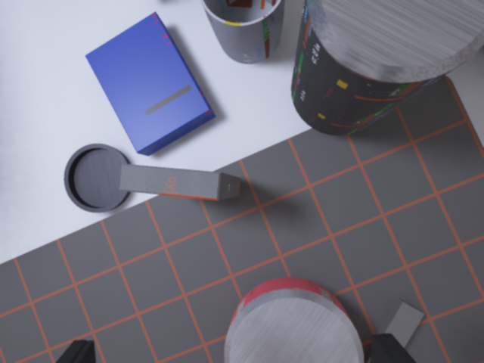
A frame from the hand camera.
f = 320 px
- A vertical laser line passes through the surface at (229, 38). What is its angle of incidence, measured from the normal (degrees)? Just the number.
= 89
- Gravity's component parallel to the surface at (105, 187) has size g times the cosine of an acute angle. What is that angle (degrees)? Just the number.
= 90
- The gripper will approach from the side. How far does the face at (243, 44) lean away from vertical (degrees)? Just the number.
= 1
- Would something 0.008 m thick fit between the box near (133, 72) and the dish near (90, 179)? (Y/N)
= Y.
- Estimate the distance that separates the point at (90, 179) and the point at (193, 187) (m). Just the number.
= 0.135
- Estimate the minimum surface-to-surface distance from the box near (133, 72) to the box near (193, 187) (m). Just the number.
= 0.022
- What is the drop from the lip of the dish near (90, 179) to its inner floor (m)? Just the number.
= 0.007
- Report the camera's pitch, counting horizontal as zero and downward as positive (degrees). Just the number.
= 84
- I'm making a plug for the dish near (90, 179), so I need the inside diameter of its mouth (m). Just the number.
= 0.045
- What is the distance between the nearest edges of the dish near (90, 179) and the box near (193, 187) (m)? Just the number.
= 0.033
